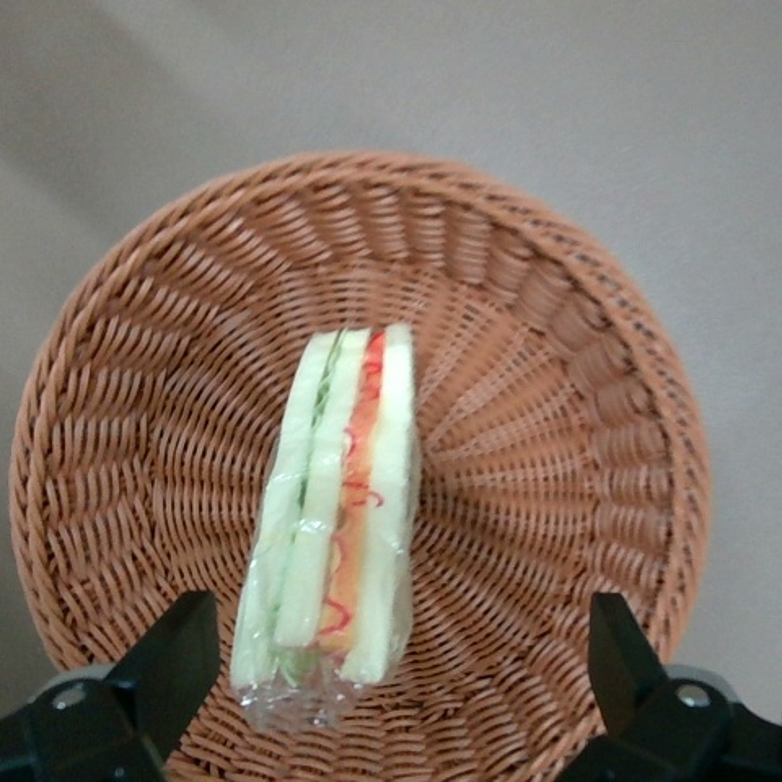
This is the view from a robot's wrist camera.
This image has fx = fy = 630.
the basket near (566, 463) horizontal side vs hand: right
